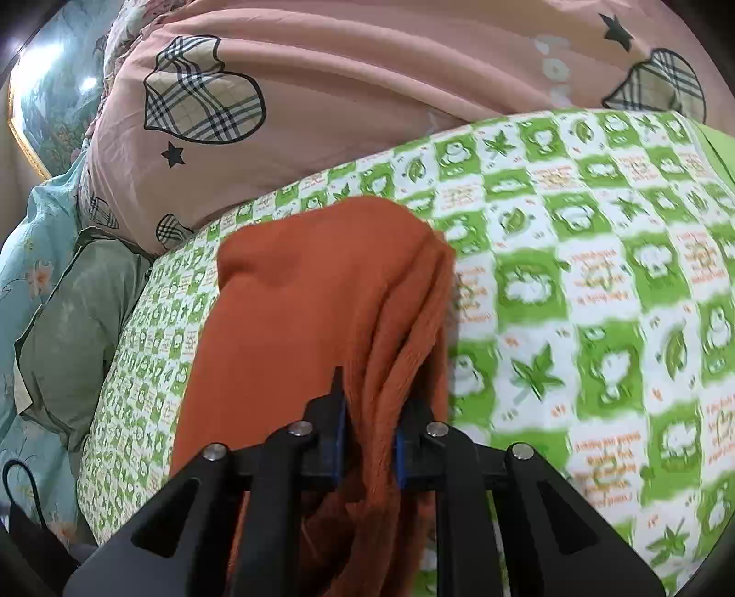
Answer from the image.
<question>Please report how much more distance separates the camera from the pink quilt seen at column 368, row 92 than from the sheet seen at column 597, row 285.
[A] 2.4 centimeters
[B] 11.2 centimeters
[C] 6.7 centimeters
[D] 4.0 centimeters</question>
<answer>[B] 11.2 centimeters</answer>
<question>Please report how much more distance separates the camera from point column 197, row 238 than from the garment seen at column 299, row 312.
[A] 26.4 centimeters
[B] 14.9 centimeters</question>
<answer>[A] 26.4 centimeters</answer>
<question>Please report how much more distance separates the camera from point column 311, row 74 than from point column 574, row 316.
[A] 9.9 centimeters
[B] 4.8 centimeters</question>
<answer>[A] 9.9 centimeters</answer>
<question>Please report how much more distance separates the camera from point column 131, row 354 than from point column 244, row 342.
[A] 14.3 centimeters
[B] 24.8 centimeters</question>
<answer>[B] 24.8 centimeters</answer>
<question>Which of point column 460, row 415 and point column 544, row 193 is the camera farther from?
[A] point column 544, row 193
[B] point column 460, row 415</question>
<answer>[A] point column 544, row 193</answer>
